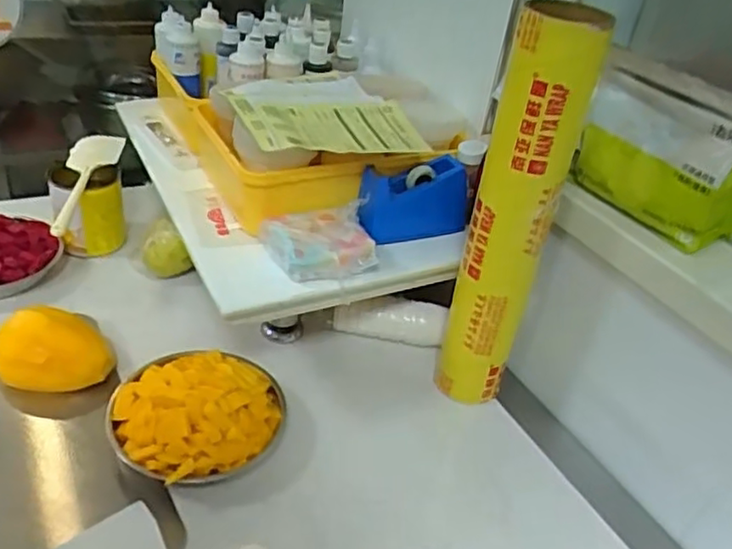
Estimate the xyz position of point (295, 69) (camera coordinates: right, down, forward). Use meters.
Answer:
(-0.104, -0.300, 0.955)

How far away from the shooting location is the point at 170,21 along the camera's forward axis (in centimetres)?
100.1

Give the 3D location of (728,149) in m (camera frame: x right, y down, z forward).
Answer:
(0.340, -0.117, 0.613)

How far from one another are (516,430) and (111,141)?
2.451ft

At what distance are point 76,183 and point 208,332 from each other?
31.8 centimetres

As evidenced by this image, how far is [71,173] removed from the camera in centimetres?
95.3

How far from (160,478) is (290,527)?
0.14 metres

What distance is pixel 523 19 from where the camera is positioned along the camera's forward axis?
583mm

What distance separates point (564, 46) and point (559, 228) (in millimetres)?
237

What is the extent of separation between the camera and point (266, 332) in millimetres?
876

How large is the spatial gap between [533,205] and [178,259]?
512 millimetres

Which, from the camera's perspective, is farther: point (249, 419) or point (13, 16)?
point (13, 16)

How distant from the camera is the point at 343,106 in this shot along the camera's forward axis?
0.84 m

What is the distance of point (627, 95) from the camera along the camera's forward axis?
0.70 meters

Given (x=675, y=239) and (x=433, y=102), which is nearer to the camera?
(x=675, y=239)

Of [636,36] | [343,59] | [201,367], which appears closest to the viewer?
[201,367]

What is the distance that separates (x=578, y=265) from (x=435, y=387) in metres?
0.23

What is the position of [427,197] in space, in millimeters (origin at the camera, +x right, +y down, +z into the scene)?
(76, -95, 811)

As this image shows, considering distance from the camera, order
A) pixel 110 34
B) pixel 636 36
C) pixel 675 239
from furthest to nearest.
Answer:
pixel 110 34 > pixel 636 36 > pixel 675 239

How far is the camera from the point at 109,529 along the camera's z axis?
0.63 meters

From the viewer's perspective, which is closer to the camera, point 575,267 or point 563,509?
point 563,509

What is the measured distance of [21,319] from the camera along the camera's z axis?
0.76 metres

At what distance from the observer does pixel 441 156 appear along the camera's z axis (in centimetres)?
81.2
